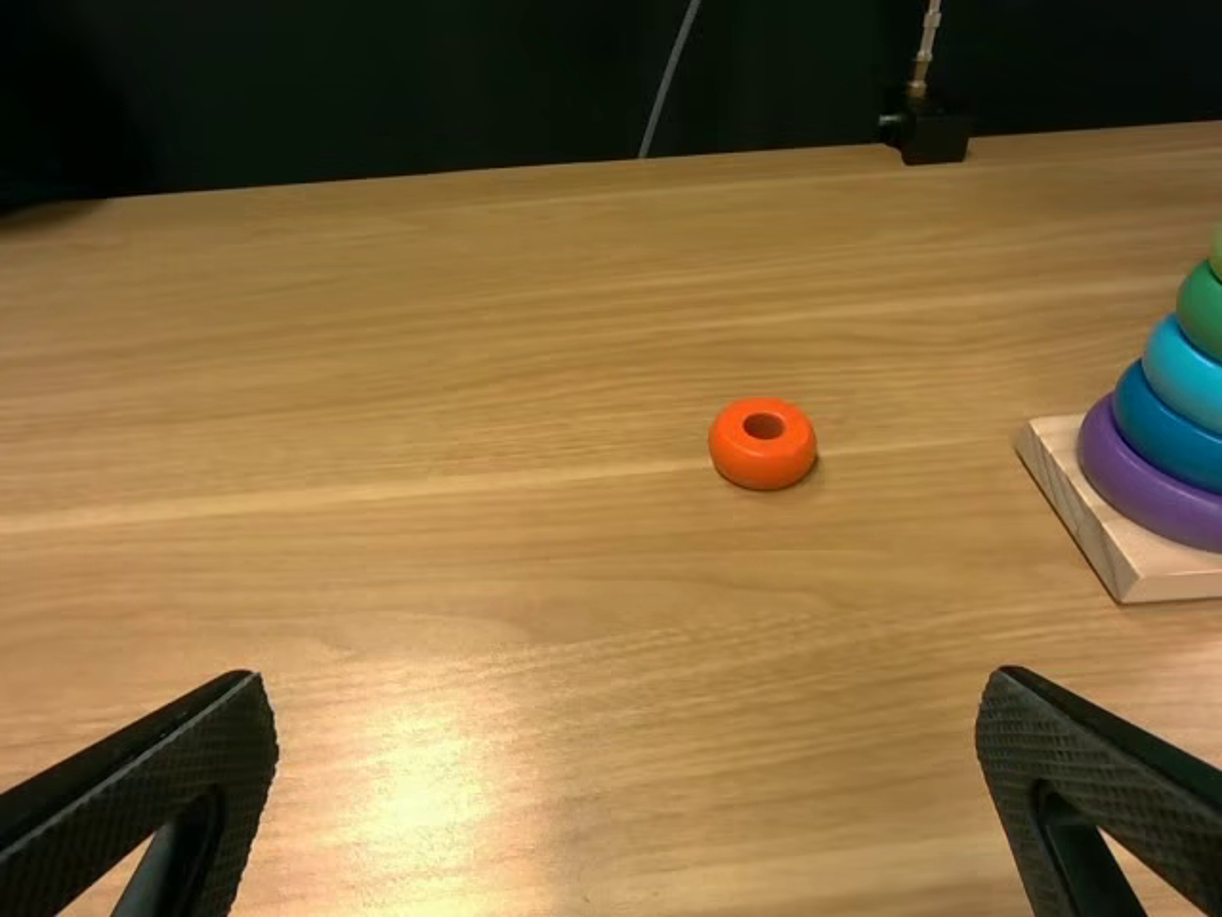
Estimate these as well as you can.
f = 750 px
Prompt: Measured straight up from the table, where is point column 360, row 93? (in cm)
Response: 5.5

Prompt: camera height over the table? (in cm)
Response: 21.4

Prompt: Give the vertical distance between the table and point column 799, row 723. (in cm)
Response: 0.0

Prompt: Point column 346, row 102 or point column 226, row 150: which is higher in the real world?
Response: point column 346, row 102

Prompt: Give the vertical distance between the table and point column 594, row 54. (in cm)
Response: 6.8

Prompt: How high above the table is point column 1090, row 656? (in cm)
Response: 0.0

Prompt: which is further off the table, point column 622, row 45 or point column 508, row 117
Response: point column 622, row 45

